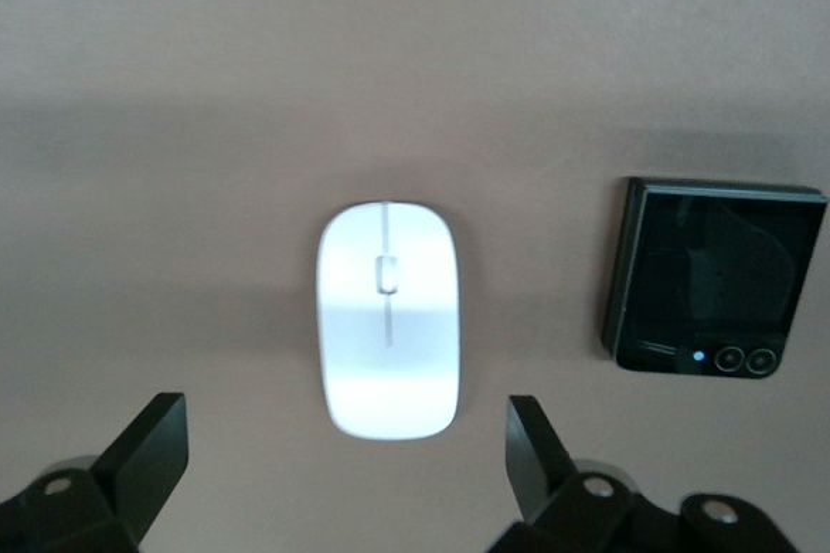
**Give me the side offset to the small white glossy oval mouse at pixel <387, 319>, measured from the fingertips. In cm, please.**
1.3 right

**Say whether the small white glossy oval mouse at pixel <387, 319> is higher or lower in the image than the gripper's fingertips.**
higher

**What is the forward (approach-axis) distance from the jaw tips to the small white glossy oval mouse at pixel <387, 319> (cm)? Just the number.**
6.0

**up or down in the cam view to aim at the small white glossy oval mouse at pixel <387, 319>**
up

